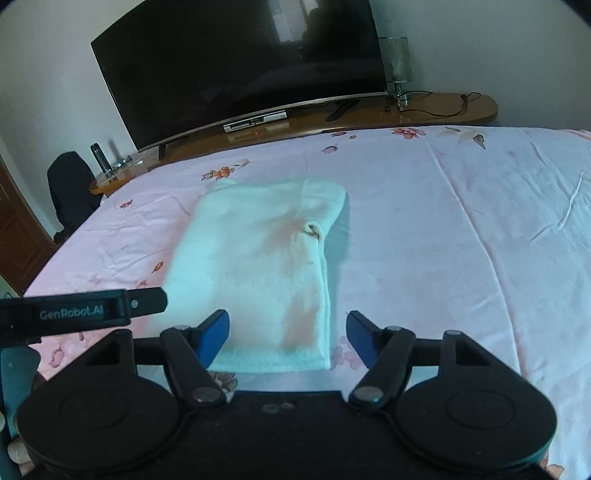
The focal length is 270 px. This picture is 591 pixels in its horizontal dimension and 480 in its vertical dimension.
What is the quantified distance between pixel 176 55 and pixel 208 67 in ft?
0.53

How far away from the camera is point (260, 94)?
37.05 inches

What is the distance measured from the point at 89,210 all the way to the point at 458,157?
234.1 cm

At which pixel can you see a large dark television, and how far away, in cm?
(239, 67), 86.8 cm

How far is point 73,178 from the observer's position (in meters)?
1.63

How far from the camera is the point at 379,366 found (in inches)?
2.72

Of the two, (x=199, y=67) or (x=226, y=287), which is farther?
(x=199, y=67)

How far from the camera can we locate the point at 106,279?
1.210ft

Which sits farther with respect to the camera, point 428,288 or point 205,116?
point 205,116

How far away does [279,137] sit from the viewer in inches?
35.94

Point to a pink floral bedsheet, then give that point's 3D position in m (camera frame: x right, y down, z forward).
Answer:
[461, 240], at (0.187, -0.010, 0.254)

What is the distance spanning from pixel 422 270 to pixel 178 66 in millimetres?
1159

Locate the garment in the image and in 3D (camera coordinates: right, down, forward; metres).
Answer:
(254,266), at (-0.032, 0.016, 0.268)

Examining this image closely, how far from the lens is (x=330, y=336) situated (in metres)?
0.22

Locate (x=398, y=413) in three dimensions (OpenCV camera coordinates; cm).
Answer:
(2.4, 3.5, 4.8)

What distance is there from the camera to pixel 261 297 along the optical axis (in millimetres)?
249

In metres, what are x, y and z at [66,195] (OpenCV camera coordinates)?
(-1.796, -0.445, 1.663)

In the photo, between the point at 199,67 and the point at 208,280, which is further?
the point at 199,67

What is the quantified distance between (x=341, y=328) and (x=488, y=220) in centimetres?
22.3

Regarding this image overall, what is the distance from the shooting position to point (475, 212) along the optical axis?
28.0 cm
